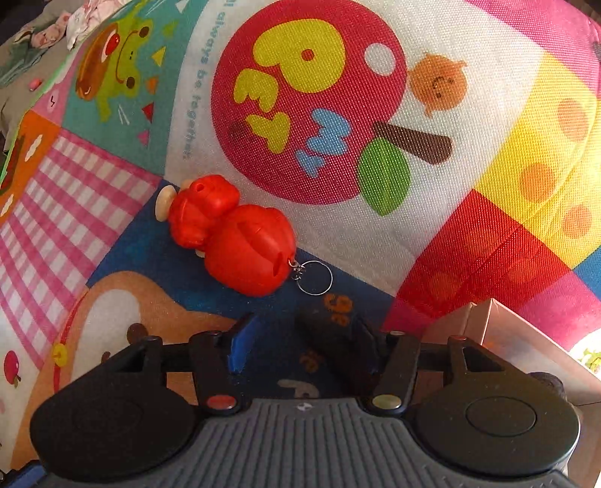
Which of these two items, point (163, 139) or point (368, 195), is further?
point (163, 139)

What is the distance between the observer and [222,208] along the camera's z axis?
148 mm

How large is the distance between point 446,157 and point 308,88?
0.082 m

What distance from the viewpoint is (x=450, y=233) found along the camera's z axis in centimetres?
15.2

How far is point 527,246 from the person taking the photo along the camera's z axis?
0.131 meters

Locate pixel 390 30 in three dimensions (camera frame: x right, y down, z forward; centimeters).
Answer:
(4.3, -11.1, 10.2)

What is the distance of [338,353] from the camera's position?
0.487ft

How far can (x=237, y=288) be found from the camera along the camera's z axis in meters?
0.151

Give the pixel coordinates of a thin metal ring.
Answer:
[314,277]

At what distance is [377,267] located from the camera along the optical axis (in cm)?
18.5

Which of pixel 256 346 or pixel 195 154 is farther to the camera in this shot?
pixel 195 154

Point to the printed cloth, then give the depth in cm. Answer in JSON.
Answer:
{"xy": [432, 94], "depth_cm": 11.0}

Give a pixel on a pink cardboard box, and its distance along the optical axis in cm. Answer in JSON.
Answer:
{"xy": [499, 326], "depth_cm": 11.5}

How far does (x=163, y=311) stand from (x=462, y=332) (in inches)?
6.98

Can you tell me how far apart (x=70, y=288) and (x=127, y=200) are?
0.286 feet

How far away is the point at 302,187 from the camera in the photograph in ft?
0.569

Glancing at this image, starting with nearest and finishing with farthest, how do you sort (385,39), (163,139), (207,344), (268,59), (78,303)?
1. (207,344)
2. (385,39)
3. (268,59)
4. (78,303)
5. (163,139)

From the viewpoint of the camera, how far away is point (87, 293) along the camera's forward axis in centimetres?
16.0

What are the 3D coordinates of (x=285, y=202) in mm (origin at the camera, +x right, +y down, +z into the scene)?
(-13, -34, 184)

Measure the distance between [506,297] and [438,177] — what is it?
10.2 cm
